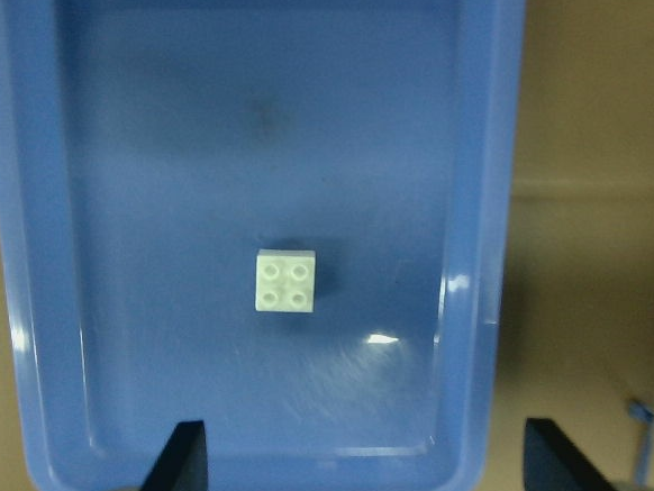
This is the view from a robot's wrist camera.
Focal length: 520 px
Question: How far is the point at (266, 470) from me, looking through this camera? Give it in m.
Answer: 0.319 meters, roughly.

Question: please estimate depth for the point at (106, 473)
Give it in m.
Answer: Estimated at 0.310 meters.

Question: What depth does the camera see the point at (151, 443) at? Give it in m.
Answer: Looks like 0.328 meters.

Question: How long would a straight line from the point at (580, 81) to the point at (106, 473) be? Give it in m.
Answer: Around 0.356 meters, point to point.

Question: Find the depth of the point at (185, 283). Give it in m.
Answer: 0.309 meters, roughly.

